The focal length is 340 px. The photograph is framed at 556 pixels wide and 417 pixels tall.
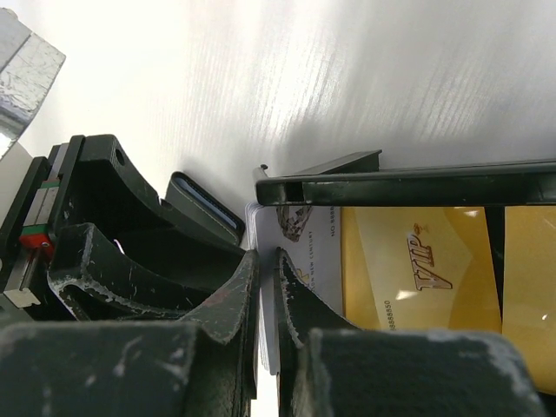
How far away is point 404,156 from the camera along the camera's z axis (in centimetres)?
16.7

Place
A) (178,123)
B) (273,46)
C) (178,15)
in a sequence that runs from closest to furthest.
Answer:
1. (273,46)
2. (178,15)
3. (178,123)

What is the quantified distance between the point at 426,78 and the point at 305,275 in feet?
0.347

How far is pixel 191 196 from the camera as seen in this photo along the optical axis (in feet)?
0.798

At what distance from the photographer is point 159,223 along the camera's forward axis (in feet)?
0.528

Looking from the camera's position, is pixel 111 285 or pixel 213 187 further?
pixel 213 187

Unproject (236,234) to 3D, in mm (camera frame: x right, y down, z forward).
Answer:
(-28, 16, 231)

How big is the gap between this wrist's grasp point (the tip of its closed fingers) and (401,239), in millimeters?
63

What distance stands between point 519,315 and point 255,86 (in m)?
0.177

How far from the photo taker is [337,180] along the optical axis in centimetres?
10.5

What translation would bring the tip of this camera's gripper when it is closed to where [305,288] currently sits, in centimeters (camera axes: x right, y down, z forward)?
(1.2, 0.3, -4.9)

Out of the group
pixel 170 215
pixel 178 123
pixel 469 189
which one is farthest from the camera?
pixel 178 123

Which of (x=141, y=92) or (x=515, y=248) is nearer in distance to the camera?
(x=515, y=248)

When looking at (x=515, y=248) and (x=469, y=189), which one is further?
(x=515, y=248)

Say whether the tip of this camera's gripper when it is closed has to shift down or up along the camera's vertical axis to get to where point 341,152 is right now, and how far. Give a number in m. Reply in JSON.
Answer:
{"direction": "up", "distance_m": 0.052}

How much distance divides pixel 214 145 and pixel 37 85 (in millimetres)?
153

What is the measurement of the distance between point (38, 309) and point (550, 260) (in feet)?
0.598

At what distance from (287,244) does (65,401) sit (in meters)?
0.119

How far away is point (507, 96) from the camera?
0.453ft

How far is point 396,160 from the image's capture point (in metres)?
0.170

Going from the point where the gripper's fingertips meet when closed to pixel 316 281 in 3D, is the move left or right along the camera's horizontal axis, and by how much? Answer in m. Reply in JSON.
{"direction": "right", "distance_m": 0.023}

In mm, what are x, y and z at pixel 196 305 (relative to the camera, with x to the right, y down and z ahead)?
(-35, 41, 148)

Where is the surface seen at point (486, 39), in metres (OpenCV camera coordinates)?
(0.085, -0.070, 0.137)

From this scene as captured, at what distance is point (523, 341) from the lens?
14.1cm

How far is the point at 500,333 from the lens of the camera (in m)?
0.148

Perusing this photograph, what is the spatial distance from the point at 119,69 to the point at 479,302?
29.5cm

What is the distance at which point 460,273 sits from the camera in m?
0.150
